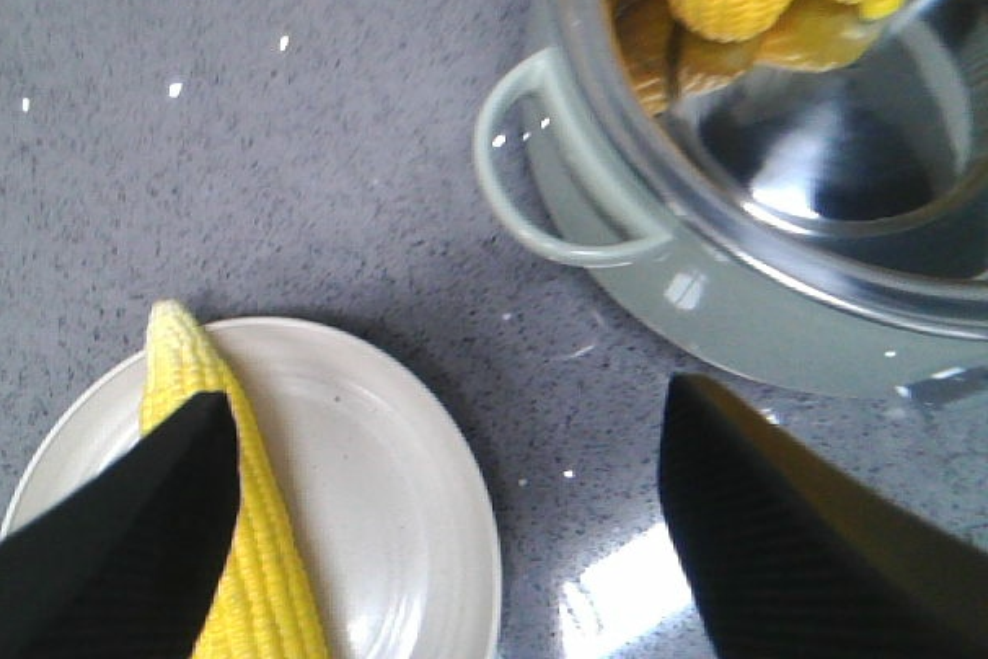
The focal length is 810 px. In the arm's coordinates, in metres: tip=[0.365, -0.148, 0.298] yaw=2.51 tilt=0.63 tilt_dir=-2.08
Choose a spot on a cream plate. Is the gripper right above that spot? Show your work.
Cream plate: at (377, 472)
Where the gripper would land: (483, 440)
Gap right in the image ≈ -0.044 m
Gap up in the image ≈ -0.012 m
Image right, in the arm's axes = (cos(yaw), sin(yaw)) = (cos(2.51), sin(2.51)) = (-0.807, 0.590)
Image up, in the arm's axes = (-sin(yaw), cos(yaw)) = (-0.590, -0.807)
Move = gap right × image right + gap up × image up = -0.044 × (-0.807, 0.590) + (-0.012) × (-0.590, -0.807) = (0.043, -0.016) m
New position = tip + move = (0.365, -0.148) + (0.043, -0.016) = (0.408, -0.164) m
Distance to move = √(0.043² + (-0.016)²) = 0.046 m
Lined up (within 0.02 m)? 0.046 ≥ 0.02, so no
